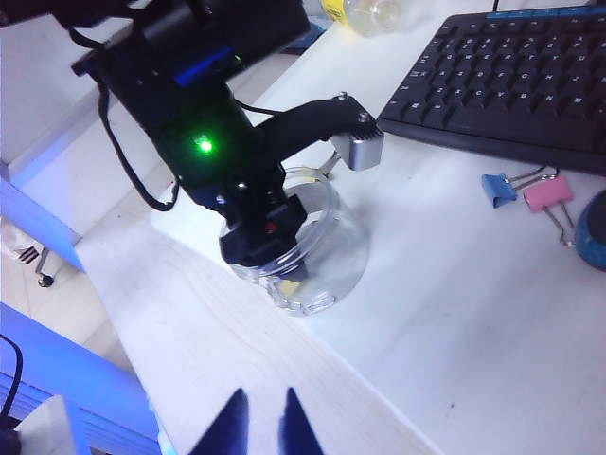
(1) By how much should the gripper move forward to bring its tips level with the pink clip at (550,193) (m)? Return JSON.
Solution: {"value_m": 0.198}
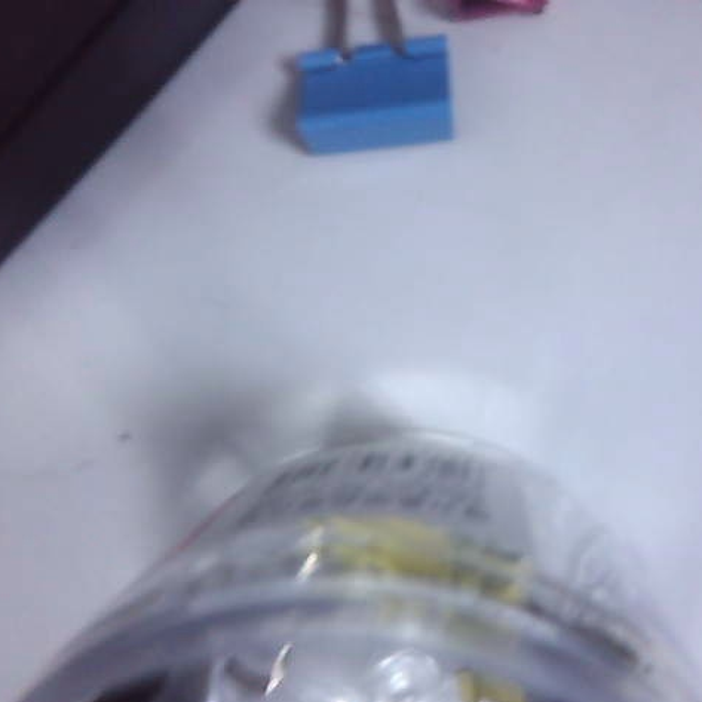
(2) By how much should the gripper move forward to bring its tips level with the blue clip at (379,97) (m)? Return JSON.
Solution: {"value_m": 0.053}
